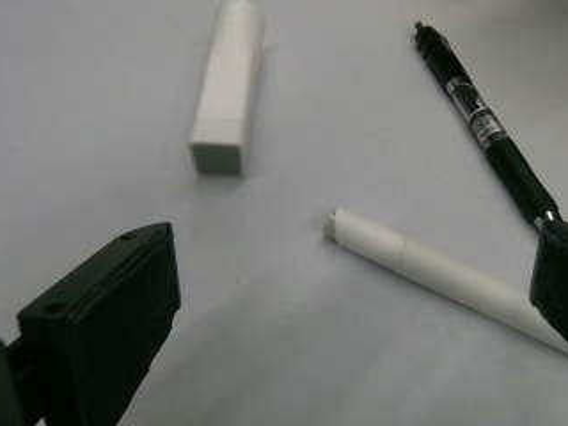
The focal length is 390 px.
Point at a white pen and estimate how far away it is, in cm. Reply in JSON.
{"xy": [359, 235], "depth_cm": 13.4}
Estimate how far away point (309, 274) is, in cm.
13.4
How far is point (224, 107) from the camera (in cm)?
14.6
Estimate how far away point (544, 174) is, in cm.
17.2
